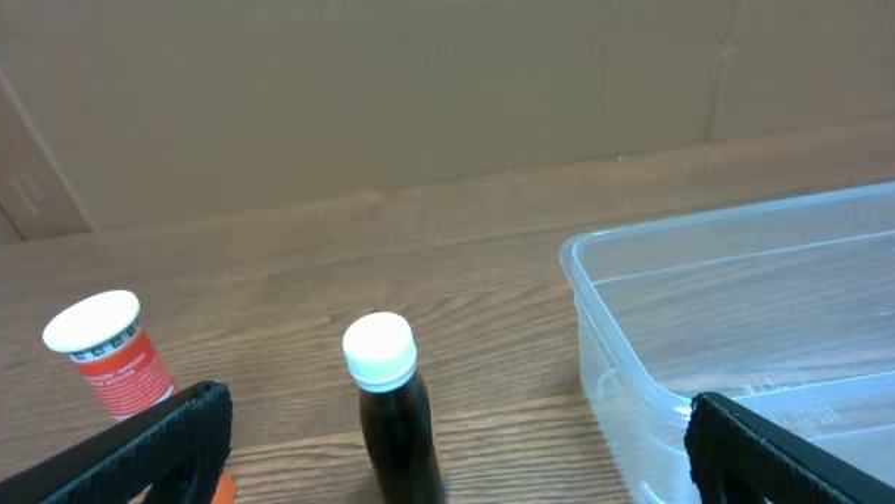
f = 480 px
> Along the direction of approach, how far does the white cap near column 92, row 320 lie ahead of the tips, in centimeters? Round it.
9 cm
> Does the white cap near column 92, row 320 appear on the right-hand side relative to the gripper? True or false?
False
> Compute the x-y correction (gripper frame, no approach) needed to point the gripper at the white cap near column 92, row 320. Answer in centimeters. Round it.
15 cm to the left and 4 cm down
